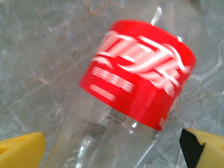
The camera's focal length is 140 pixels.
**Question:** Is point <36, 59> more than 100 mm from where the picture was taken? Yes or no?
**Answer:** Yes.

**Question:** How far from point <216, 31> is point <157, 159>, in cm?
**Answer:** Roughly 12.8 cm.

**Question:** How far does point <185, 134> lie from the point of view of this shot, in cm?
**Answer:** Roughly 8.6 cm.

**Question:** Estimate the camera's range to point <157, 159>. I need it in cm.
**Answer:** Roughly 11.9 cm.

